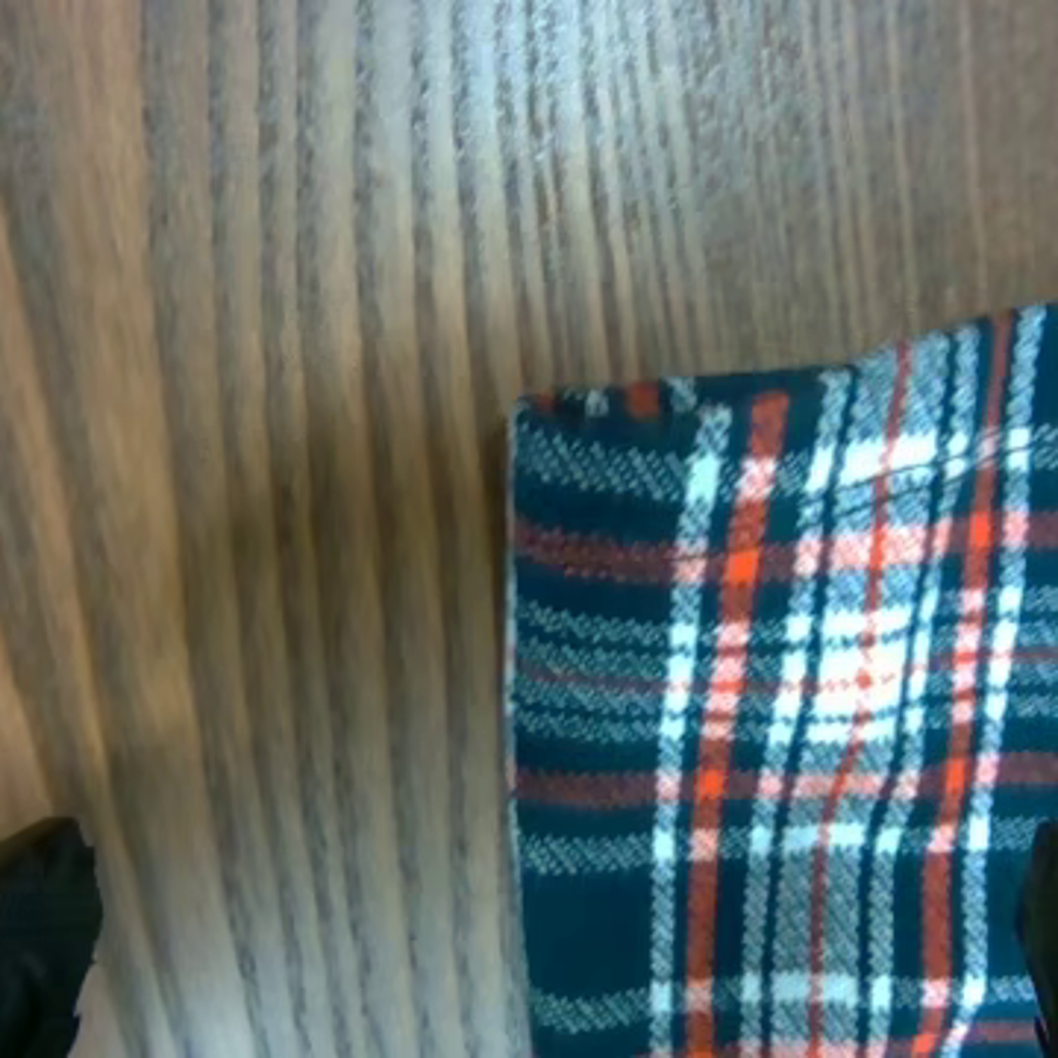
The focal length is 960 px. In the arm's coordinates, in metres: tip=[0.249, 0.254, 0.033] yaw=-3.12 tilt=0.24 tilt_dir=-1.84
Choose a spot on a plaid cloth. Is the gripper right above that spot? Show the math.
Plaid cloth: pixel (1006, 648)
Spot straight below the gripper: (539, 701)
Error right in the picture ≈ 0.068 m
Error up in the picture ≈ 0.007 m
Picture right, in the arm's axes = (cos(yaw), sin(yaw)) = (cos(-3.12), sin(-3.12)) = (-1.000, -0.022)
Picture up, in the arm's axes = (-sin(yaw), cos(yaw)) = (0.022, -1.000)
Move = error right × picture right + error up × picture up = 0.068 × (-1.000, -0.022) + 0.007 × (0.022, -1.000) = (-0.068, -0.008) m
Target = tip + move = (0.249, 0.254) + (-0.068, -0.008) = (0.181, 0.246) m
Distance to move = √((-0.068)² + (-0.008)²) = 0.068 m
Lined up (within 0.02 m)? 0.068 ≥ 0.02, so no
